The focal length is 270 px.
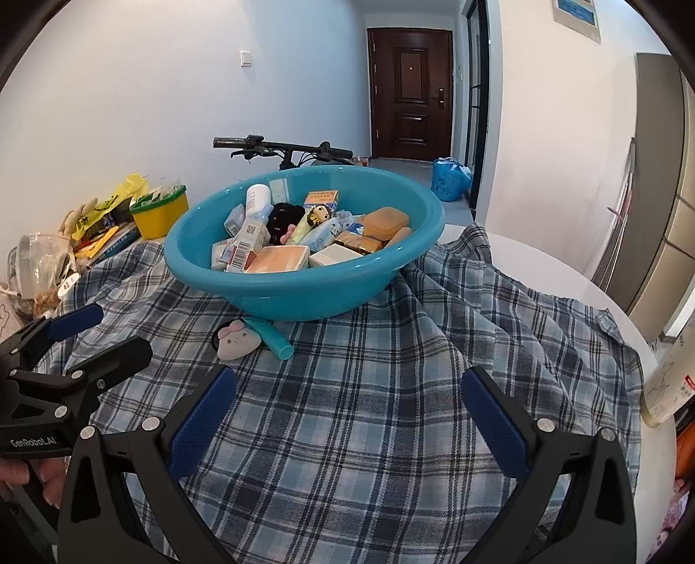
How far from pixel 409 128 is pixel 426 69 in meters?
1.000

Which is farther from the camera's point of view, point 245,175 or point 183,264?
point 245,175

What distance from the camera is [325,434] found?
0.190 meters

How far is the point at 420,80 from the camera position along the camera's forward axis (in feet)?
9.167

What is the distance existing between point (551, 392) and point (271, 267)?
0.962ft

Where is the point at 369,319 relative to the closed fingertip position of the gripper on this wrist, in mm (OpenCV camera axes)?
(24, -5, 158)

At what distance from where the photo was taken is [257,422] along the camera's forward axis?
0.647ft

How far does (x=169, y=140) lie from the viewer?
2.322ft

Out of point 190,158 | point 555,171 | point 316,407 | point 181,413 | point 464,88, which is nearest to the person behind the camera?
point 181,413

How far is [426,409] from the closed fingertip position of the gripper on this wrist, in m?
0.104

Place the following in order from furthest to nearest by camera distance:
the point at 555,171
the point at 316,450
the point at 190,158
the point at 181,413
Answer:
the point at 555,171, the point at 190,158, the point at 316,450, the point at 181,413

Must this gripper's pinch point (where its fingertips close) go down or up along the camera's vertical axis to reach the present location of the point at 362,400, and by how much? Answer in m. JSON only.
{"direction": "down", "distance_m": 0.057}

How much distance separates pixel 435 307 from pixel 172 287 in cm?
33.5

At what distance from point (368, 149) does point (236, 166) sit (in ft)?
9.533

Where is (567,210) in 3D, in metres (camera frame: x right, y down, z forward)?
(1.304, -0.469, 1.113)

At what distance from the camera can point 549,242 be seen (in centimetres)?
128.5

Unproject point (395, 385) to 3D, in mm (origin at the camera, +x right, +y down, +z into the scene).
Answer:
(44, 84, 223)

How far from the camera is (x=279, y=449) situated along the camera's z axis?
0.179 metres

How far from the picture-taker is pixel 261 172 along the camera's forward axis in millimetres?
1335

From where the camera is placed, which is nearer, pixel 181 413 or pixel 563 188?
pixel 181 413

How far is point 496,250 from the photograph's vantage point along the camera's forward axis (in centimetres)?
38.8

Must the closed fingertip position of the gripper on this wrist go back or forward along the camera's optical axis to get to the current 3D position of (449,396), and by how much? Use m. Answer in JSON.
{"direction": "forward", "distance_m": 0.051}

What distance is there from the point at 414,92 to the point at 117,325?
4112 millimetres

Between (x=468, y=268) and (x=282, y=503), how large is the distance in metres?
0.327

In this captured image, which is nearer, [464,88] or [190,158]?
[190,158]

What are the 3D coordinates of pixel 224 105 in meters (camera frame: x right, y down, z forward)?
(-0.553, -0.839, 0.909)

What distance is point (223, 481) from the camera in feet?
0.500
